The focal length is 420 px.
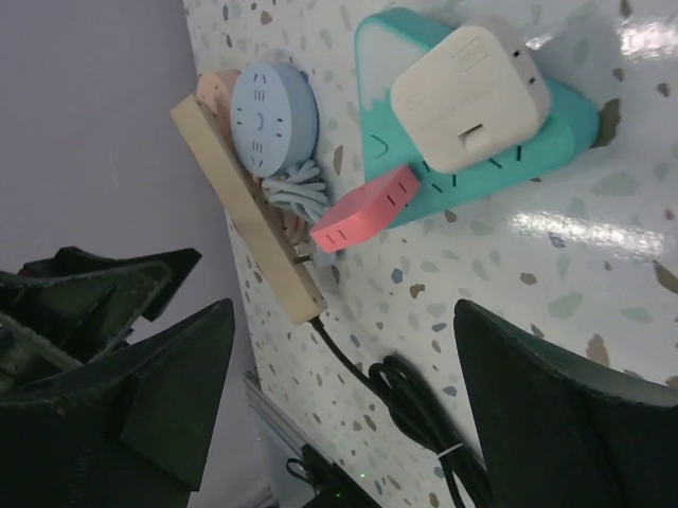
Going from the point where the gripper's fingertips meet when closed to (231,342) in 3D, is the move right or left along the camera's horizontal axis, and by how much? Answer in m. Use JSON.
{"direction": "left", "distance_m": 0.039}

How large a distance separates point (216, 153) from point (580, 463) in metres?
0.383

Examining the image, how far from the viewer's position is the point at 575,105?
187 mm

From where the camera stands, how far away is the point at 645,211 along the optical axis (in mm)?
194

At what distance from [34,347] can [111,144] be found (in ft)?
1.140

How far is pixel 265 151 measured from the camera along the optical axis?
375mm

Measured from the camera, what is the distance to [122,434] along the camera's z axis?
0.075 m

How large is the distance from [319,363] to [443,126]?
377mm

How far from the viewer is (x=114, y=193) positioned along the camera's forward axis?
540mm

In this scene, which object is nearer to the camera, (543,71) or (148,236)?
(543,71)

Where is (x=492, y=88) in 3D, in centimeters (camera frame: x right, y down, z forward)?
(6.0, -7.2, 17.3)

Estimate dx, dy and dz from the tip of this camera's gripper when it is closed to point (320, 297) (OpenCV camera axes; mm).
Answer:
(-24, 18, 248)

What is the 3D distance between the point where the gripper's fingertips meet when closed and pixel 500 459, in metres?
0.068

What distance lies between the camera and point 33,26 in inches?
17.65

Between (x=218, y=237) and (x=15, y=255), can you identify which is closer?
(x=15, y=255)

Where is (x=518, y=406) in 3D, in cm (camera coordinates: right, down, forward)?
(3.9, 3.3, 9.4)

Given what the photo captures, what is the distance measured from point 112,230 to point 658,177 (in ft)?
1.906

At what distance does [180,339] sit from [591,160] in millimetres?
204

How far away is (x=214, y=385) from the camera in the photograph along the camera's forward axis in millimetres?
126

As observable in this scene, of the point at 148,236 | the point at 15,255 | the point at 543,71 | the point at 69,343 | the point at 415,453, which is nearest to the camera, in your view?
the point at 543,71

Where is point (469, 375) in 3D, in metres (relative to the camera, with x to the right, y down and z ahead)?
(0.039, 0.036, 0.131)

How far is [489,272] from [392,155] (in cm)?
10.0

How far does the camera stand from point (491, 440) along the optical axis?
11.2 centimetres

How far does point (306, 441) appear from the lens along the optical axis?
62.9 centimetres

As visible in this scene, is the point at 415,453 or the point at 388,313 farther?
the point at 415,453

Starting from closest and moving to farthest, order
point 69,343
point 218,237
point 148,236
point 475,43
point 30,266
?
point 475,43 < point 69,343 < point 30,266 < point 148,236 < point 218,237

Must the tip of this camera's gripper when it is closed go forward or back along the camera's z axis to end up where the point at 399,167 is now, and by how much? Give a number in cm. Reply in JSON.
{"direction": "forward", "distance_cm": 9.1}
